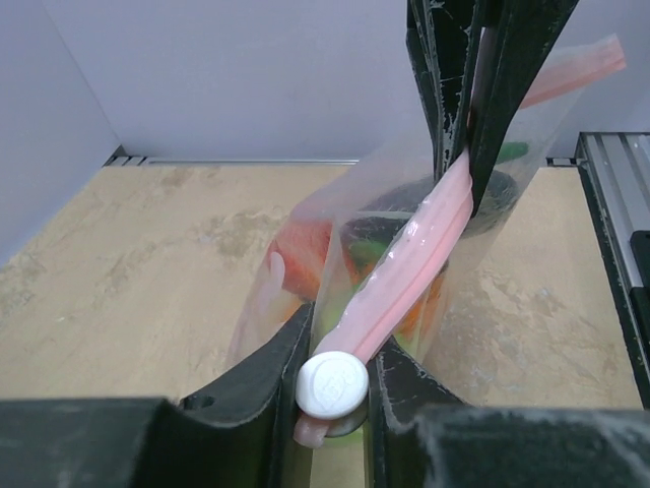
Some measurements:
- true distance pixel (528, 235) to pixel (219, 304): 33.8 centimeters
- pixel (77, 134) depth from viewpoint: 71.0 centimeters
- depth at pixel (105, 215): 63.0 centimeters
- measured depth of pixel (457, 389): 35.1 centimeters
